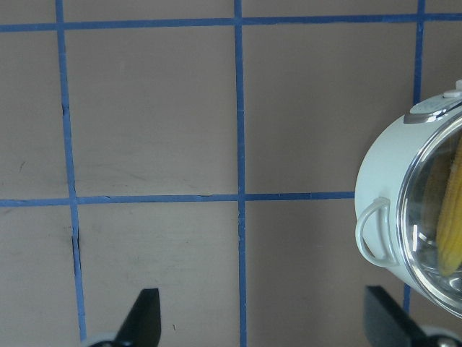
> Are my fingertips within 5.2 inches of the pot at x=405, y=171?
No.
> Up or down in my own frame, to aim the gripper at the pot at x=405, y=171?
Up.
